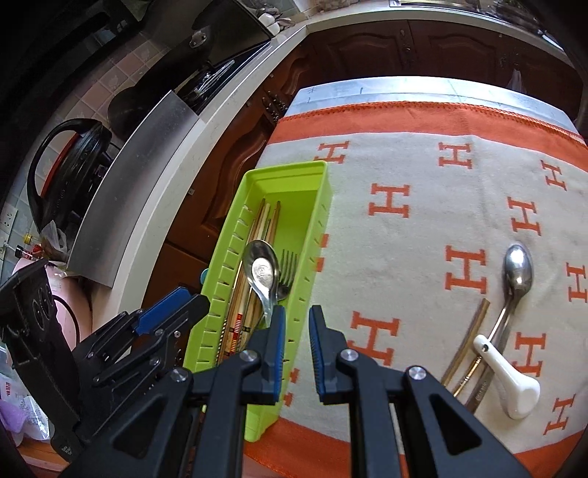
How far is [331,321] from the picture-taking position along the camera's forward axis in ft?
0.70

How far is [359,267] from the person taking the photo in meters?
0.22

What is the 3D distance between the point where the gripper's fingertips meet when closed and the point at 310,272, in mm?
99

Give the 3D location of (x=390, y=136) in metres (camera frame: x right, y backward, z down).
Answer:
(0.133, -0.263, -0.163)

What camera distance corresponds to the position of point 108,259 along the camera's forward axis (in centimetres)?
26.1

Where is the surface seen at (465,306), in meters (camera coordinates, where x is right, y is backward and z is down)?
(0.157, -0.159, 0.049)

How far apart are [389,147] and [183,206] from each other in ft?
1.07

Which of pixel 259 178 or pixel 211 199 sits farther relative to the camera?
pixel 211 199

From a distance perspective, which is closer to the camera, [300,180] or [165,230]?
[300,180]

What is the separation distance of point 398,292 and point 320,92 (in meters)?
0.43

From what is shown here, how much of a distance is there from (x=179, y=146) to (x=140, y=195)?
116 millimetres

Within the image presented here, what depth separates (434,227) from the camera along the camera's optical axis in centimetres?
19.9

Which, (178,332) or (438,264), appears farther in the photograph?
(438,264)

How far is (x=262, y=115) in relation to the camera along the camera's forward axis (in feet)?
1.47

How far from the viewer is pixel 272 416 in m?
0.18

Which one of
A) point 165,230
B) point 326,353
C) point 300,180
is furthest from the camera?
point 165,230

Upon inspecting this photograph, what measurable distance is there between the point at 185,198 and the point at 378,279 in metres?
0.32

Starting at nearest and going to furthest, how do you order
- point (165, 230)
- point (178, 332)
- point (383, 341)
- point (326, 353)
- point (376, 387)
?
point (376, 387)
point (326, 353)
point (178, 332)
point (383, 341)
point (165, 230)

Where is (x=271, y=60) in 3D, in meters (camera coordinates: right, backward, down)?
(-0.058, -0.395, -0.468)

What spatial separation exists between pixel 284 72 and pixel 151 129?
411mm

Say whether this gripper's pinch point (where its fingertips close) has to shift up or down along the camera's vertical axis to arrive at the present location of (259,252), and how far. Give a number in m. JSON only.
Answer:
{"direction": "up", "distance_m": 0.038}

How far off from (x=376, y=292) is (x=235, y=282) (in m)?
0.17

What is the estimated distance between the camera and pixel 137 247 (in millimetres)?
261

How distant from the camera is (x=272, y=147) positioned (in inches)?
14.18

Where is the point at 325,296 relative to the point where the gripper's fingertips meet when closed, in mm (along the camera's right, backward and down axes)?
(30, -96, 8)

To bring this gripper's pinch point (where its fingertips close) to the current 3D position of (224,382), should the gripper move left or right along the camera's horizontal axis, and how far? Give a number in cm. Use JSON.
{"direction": "left", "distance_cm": 2.5}

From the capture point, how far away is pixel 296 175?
266 millimetres
